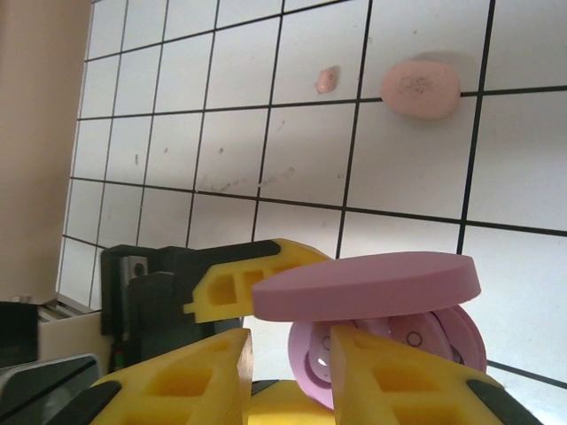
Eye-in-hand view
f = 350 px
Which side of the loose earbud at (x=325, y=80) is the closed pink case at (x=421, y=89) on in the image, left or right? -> right
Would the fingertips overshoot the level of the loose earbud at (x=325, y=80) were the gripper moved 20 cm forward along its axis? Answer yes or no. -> no
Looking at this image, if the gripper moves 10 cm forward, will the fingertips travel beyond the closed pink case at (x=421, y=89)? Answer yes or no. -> no
